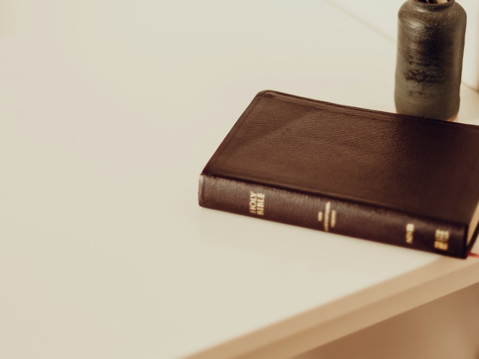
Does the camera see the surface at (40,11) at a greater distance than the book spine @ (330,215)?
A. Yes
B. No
A
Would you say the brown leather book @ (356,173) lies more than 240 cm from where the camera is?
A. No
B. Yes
A
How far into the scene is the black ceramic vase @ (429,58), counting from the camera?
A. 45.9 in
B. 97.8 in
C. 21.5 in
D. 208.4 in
A
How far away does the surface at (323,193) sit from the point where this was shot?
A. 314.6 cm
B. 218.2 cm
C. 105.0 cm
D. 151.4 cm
C
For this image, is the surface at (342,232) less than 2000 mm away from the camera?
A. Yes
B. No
A
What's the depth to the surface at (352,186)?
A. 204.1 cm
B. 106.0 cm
B
